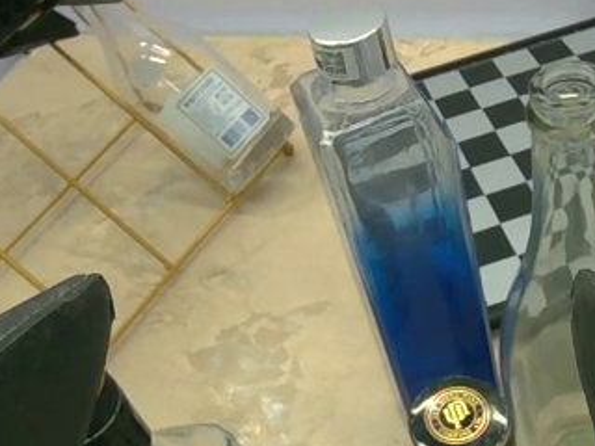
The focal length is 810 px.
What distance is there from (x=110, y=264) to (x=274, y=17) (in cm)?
39.3

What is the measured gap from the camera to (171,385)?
2.057 feet

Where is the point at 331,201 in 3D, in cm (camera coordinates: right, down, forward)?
(1.7, -1.0, 38.2)

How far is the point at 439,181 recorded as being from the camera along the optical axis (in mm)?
365

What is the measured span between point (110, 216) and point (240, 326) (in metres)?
0.170

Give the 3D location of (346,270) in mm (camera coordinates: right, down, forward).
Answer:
(41, 38, 662)

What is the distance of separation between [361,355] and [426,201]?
25.4 cm

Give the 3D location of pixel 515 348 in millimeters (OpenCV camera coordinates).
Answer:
(107, 61, 391)

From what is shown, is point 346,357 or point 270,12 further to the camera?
point 270,12

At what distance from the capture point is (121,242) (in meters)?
0.760

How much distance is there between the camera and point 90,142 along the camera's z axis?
89.7 centimetres

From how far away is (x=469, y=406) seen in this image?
231 mm

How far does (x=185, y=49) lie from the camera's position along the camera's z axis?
2.356ft

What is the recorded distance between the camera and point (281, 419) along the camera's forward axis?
1.904 ft

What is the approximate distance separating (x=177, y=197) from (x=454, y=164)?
0.455 meters

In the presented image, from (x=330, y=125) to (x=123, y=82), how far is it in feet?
1.324

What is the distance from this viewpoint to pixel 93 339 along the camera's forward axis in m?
0.144

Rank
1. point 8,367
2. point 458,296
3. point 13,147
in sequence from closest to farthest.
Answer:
point 8,367 → point 458,296 → point 13,147

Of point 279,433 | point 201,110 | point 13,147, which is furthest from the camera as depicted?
point 13,147

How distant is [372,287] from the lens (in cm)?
40.4

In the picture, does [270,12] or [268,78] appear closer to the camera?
[268,78]

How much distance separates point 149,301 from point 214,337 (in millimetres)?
75

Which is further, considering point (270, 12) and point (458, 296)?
point (270, 12)
